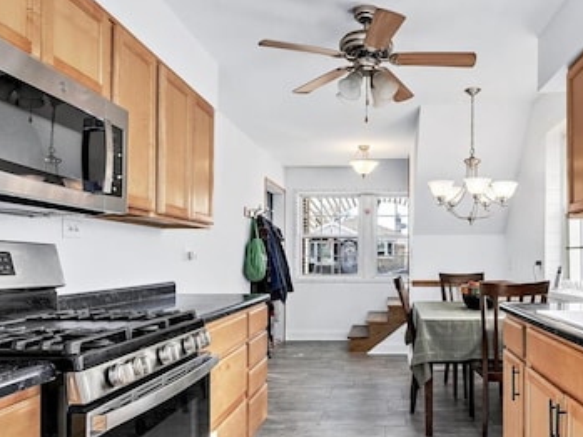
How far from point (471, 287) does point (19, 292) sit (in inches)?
123

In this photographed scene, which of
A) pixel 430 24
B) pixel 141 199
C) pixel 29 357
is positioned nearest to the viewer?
pixel 29 357

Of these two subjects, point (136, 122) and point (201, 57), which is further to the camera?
point (201, 57)

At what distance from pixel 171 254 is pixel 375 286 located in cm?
428

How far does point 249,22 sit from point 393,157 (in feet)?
14.4

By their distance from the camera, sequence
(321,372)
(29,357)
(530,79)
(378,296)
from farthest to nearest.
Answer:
(378,296) > (321,372) > (530,79) > (29,357)

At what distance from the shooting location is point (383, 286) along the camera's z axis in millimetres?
7622

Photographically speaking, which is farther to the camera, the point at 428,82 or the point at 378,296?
the point at 378,296

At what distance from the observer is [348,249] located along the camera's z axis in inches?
310

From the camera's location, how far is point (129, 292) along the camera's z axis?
3065 millimetres

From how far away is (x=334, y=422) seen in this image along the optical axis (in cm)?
376

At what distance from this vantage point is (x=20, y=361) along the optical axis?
1355 millimetres

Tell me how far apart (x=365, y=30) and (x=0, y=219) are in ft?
6.51

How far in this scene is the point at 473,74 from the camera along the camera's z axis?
4242 millimetres

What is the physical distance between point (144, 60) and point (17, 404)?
1924 mm

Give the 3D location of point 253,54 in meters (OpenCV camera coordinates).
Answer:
(-0.23, -1.06, 4.01)

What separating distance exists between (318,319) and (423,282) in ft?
6.61

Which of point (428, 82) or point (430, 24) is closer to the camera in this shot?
point (430, 24)

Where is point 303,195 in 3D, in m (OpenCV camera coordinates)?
(0.19, -0.29, 8.12)

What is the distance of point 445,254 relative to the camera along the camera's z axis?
6246 millimetres

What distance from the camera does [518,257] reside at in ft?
18.5

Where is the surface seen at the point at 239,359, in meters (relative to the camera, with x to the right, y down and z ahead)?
(-0.26, 0.73, 2.98)

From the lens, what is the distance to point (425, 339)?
3561mm
